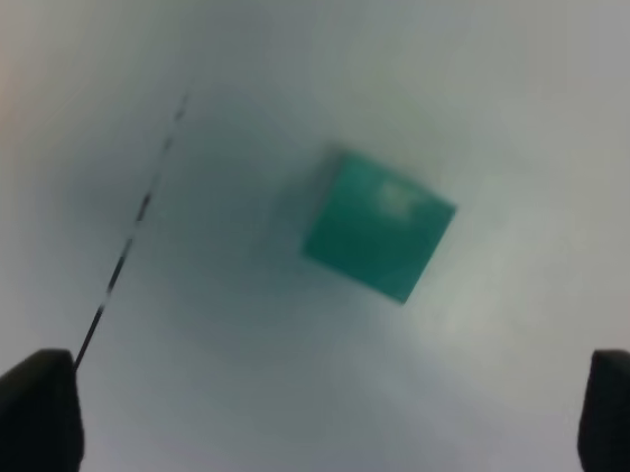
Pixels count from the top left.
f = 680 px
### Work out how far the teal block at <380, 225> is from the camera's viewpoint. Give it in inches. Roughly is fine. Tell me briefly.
The teal block at <380, 225> is at a depth of 10 inches.

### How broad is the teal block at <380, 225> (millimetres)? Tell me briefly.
A grasp on the teal block at <380, 225> requires a jaw opening of about 42 millimetres.

